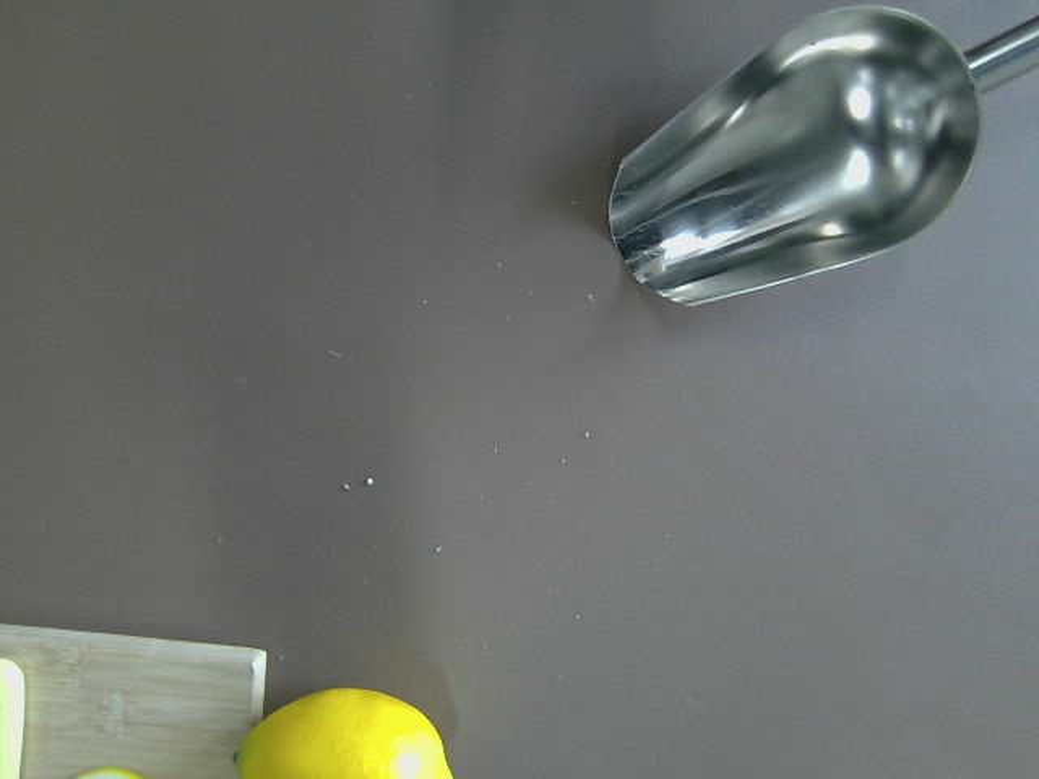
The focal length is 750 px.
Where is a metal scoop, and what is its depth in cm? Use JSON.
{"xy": [796, 154], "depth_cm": 31.1}
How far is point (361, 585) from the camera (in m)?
0.354
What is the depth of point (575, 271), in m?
0.344
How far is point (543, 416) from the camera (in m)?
0.349
